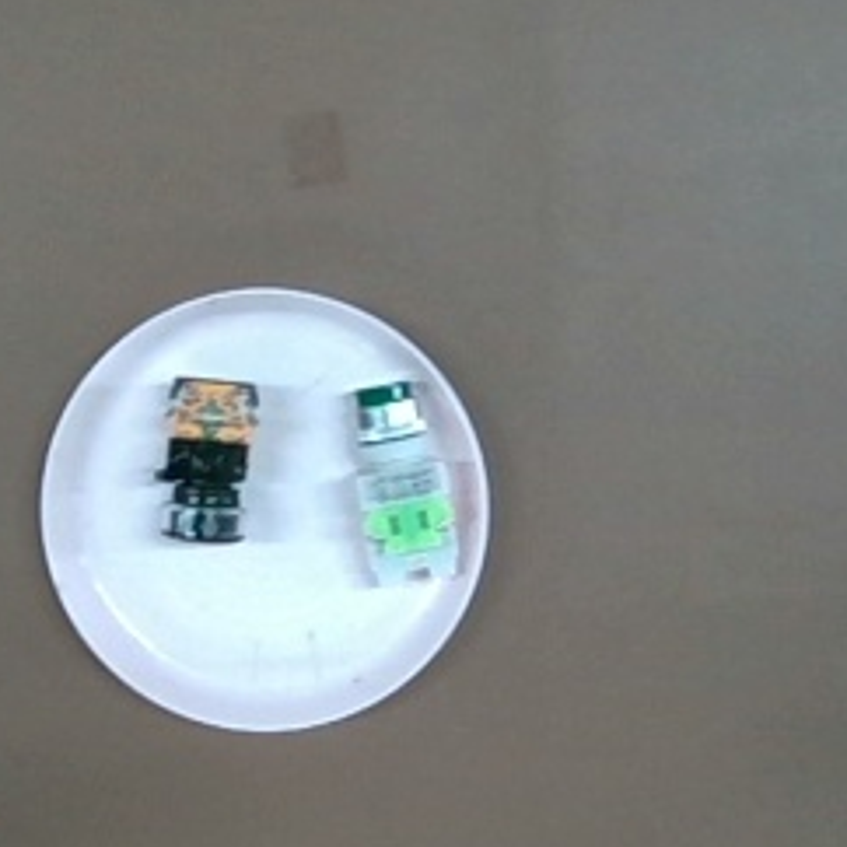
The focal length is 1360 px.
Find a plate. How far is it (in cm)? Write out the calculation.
Location: (267, 631)
Edge pixels: (43, 509), (488, 509)
Size in the image = 488 - 43 = 445 px
Physical size ≈ 18.5 cm
Depth = focal length × physical size / size in the image = 1360 × 18.5 / 445 = 56.5 cm
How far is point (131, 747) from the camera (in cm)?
59.0
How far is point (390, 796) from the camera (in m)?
0.591
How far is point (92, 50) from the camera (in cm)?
55.8
